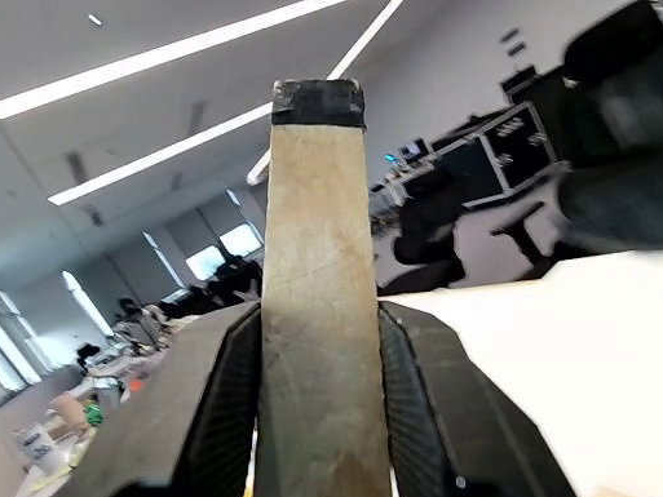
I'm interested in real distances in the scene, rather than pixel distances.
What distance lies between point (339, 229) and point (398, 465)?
5.6cm

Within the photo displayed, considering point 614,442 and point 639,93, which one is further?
point 639,93

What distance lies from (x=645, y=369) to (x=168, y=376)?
49.8 cm

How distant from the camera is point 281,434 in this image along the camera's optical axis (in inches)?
3.04

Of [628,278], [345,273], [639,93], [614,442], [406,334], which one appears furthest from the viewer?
[639,93]

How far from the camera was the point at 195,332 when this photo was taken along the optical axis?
74mm

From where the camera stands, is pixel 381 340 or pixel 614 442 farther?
pixel 614 442

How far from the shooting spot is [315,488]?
0.073m

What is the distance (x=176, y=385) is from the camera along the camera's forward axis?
0.060m

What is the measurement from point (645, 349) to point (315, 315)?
1.620 feet

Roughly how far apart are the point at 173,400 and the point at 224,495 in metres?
0.019

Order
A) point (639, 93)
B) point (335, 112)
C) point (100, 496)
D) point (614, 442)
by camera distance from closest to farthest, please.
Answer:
point (100, 496) < point (335, 112) < point (614, 442) < point (639, 93)

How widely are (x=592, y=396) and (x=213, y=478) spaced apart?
46.7 centimetres

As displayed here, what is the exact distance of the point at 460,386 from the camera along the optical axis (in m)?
0.061

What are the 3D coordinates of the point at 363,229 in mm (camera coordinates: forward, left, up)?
(101, -8, 5)

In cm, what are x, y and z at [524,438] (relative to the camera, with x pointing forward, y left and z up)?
(5.5, -2.7, -2.7)

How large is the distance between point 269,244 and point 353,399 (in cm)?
4.3

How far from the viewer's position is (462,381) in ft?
0.204

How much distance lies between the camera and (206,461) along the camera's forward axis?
5.5 cm

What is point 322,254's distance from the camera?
0.097m

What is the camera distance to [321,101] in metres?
0.123

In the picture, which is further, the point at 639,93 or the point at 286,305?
the point at 639,93

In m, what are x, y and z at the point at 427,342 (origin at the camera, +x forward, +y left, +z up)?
(0.071, -0.017, -0.017)
